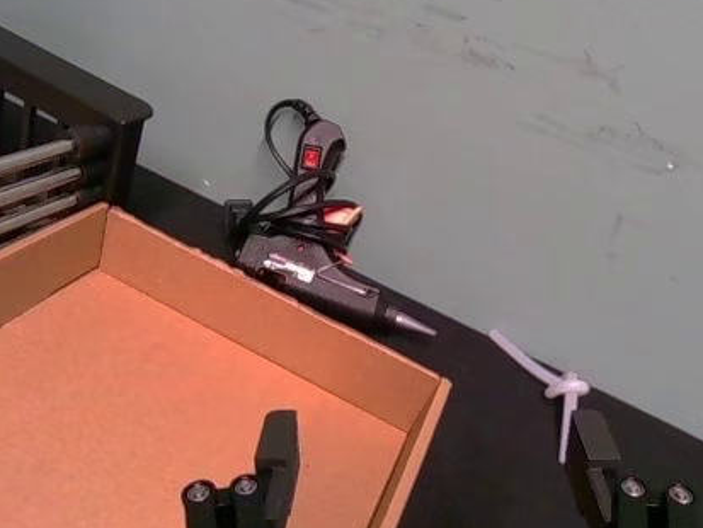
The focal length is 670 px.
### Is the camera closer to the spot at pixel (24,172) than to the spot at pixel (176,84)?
yes

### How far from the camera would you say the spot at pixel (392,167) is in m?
0.411

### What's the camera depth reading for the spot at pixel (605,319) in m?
0.401

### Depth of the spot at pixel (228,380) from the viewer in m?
0.335

